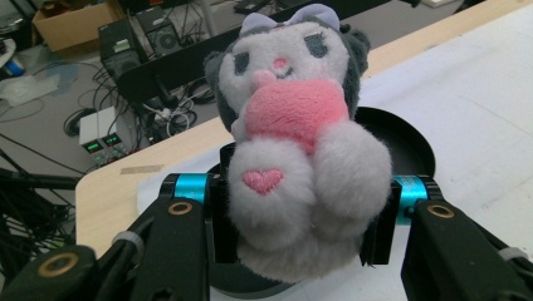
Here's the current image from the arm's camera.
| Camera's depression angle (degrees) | 49 |
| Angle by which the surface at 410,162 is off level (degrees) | 9 |
